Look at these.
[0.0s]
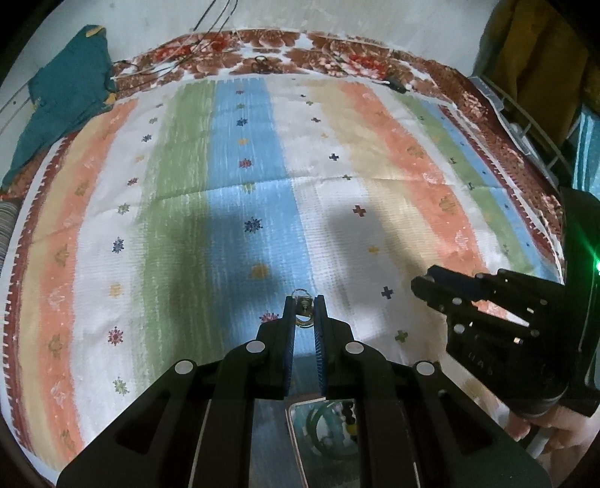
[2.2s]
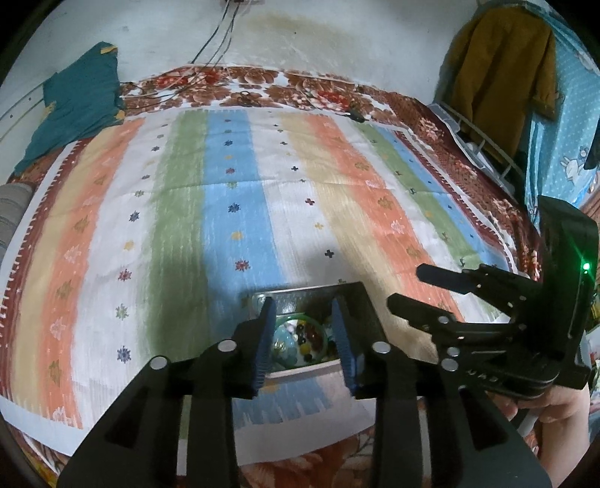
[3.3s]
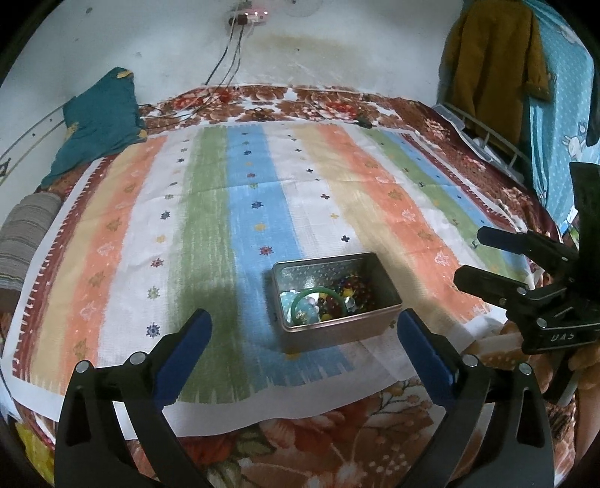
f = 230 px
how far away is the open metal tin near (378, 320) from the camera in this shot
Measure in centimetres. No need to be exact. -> Close to 25 cm.
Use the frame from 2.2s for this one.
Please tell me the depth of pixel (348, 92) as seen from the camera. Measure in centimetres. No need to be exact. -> Around 87 cm.
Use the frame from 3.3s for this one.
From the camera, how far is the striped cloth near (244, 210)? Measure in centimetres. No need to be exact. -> Maybe 43 cm.
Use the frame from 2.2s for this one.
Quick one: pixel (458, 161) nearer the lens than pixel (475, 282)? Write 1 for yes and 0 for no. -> 0
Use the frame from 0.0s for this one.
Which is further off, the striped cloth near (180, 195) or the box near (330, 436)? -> The striped cloth is more distant.
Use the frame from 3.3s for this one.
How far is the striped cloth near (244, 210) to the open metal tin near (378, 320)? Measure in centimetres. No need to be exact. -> I get 31 cm.
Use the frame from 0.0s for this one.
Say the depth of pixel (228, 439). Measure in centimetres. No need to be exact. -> Its depth is about 4 cm.
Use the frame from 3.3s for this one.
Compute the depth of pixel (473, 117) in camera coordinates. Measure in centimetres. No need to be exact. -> I'd say 87 cm.
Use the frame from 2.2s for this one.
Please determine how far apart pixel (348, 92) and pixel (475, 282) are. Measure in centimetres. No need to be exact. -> approx 104 cm
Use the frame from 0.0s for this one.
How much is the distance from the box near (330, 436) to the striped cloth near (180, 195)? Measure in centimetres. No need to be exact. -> Roughly 34 cm.
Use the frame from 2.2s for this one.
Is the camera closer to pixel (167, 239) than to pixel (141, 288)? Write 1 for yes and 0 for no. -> 0
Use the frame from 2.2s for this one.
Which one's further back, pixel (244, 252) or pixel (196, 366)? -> It would be pixel (244, 252).
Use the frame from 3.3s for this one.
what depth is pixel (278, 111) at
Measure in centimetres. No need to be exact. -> Looks like 81 cm.
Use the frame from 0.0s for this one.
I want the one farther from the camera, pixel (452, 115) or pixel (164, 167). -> pixel (452, 115)
